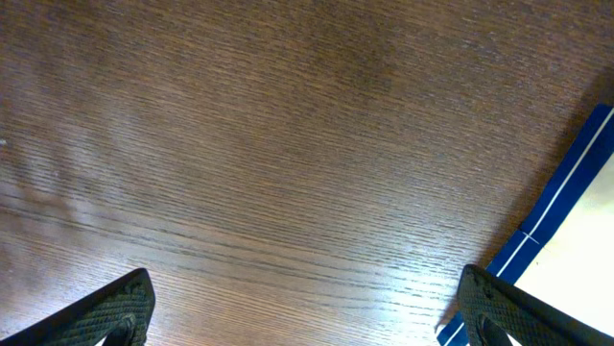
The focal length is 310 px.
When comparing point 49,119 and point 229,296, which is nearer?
point 49,119

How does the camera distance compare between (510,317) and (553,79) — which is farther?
(553,79)

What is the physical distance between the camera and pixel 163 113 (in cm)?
14.1

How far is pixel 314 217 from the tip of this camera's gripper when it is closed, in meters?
0.061

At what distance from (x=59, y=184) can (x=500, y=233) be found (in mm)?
222

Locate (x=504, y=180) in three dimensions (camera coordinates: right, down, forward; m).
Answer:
(0.089, 0.003, 0.140)

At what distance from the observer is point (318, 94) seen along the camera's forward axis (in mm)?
133

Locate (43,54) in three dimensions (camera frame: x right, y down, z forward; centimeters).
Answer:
(-11.6, -5.2, 13.5)

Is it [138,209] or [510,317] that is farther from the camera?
[138,209]

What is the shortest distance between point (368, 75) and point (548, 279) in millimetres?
138

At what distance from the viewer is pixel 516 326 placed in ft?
0.225

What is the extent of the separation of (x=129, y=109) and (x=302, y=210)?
0.304 ft

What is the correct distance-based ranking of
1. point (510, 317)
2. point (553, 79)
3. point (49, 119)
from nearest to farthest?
point (510, 317), point (553, 79), point (49, 119)

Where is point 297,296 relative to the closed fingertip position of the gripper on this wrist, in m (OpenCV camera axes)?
(-0.005, 0.035, 0.079)

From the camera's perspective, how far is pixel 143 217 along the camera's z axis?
0.162 metres

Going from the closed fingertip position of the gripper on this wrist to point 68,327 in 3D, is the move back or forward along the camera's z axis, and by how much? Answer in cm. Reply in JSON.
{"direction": "back", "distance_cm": 3.3}

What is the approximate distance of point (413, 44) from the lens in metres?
0.123

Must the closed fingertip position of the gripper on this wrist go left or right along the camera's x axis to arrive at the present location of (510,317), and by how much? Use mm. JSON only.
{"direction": "right", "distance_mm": 47}

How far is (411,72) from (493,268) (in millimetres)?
107

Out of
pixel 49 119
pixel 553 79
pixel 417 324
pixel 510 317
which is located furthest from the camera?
pixel 417 324

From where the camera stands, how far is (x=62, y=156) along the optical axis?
0.501 ft

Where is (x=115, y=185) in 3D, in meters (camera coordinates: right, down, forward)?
(-0.098, 0.006, 0.157)

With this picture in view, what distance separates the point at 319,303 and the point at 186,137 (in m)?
0.113

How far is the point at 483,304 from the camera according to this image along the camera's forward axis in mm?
81

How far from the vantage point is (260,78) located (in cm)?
13.2

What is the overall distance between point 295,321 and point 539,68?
0.172 meters

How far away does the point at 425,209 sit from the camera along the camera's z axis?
148 mm
